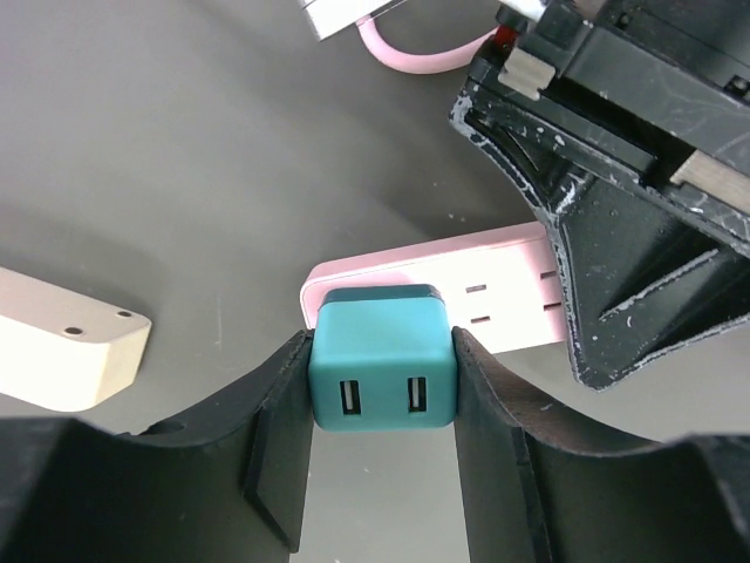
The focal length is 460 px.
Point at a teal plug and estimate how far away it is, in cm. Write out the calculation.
Position in the image: (381, 372)
Endpoints: (311, 362), (454, 355)
Size in the image = √((454 - 311)² + (362 - 355)²) = 143 px
Physical size ≈ 3.8 cm
Distance from the camera = focal length · physical size / size in the image = 460 · 3.8 / 143 = 12.2 cm
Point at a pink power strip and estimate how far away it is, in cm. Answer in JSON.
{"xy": [496, 282], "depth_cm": 16.7}
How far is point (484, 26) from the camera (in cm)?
19.2
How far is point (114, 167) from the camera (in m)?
0.202
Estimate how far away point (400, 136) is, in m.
0.198
